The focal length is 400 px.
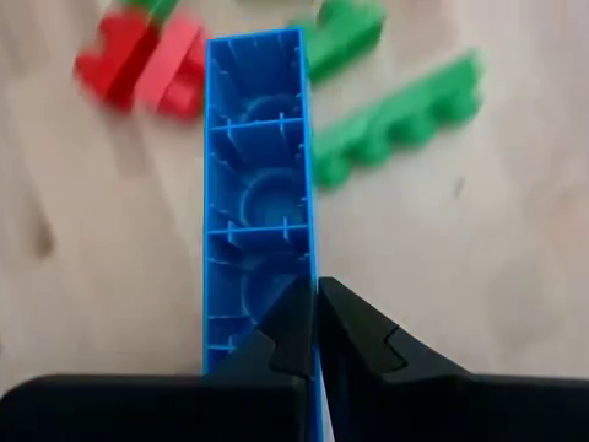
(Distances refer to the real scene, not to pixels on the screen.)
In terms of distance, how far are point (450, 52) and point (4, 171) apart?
338 mm

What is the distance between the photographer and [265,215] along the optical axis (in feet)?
0.455

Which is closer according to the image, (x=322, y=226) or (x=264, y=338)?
(x=264, y=338)

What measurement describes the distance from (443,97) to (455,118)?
0.061 ft

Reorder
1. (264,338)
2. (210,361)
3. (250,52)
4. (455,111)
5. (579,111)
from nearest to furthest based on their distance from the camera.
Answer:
(264,338), (210,361), (250,52), (455,111), (579,111)

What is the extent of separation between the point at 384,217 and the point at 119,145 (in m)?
0.200

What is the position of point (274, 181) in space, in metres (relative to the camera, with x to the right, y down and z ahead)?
(-0.007, -0.014, 0.140)

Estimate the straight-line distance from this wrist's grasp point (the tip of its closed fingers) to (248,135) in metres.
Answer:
0.053

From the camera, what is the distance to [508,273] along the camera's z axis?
28.4cm

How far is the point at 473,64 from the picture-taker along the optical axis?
252 millimetres

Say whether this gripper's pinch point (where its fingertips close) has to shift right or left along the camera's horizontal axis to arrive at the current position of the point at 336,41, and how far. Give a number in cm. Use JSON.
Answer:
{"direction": "right", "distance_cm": 2.1}

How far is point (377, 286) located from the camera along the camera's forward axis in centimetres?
28.6

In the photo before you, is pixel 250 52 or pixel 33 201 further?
pixel 33 201

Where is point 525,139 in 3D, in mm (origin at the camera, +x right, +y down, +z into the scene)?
(160, -57, 283)

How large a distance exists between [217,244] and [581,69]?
0.295m

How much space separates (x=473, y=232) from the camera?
285 mm

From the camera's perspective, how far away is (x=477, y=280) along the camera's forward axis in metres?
0.285

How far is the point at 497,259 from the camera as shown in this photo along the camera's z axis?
28.5 cm

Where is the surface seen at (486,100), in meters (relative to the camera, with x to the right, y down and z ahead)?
(0.133, -0.084, 0.283)

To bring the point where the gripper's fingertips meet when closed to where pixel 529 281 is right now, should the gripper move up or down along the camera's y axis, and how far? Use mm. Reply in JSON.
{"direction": "down", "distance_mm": 23}

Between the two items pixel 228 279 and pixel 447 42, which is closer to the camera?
pixel 228 279

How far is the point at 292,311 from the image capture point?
8.2 centimetres

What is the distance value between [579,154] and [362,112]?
0.517ft

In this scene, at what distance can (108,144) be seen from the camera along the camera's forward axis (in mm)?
288

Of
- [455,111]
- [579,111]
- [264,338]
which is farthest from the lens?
[579,111]

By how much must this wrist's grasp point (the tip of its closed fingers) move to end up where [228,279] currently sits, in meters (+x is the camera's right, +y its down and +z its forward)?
(-0.026, -0.001, 0.014)

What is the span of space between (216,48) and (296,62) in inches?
1.03
